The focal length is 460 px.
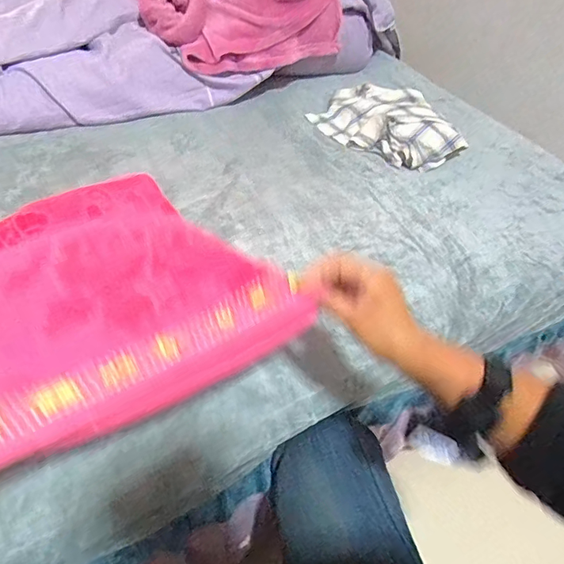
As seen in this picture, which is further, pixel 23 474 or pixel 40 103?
pixel 40 103

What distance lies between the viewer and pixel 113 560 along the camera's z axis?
1.788 feet

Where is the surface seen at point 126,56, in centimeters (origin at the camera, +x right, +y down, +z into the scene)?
(-29.3, -42.5, 86.4)

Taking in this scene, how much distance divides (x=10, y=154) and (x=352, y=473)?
0.743 metres

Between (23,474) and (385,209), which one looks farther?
(385,209)

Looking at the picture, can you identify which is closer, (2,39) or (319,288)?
(319,288)

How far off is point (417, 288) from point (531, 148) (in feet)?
1.620

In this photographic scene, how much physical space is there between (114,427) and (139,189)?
44.1 cm

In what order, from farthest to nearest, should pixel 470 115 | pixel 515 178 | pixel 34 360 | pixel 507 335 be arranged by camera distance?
pixel 470 115
pixel 515 178
pixel 507 335
pixel 34 360

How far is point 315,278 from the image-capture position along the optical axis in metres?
0.414

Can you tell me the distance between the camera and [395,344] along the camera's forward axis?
39.8 cm

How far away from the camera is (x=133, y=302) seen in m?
0.473

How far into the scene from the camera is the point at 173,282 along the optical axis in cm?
48.4

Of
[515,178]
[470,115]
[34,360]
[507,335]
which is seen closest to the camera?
[34,360]

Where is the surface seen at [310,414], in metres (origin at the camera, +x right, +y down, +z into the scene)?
(0.033, 0.156, 0.537)

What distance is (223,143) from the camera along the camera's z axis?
87.3 centimetres

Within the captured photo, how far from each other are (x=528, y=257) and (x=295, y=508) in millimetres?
517

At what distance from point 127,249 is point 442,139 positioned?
0.626 meters

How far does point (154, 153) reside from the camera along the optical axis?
2.758ft

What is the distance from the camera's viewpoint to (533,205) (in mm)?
815

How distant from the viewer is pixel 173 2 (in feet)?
2.922

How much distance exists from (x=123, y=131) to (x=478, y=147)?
0.698 metres

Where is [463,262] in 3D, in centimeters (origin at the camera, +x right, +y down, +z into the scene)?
(27.6, -2.9, 69.5)
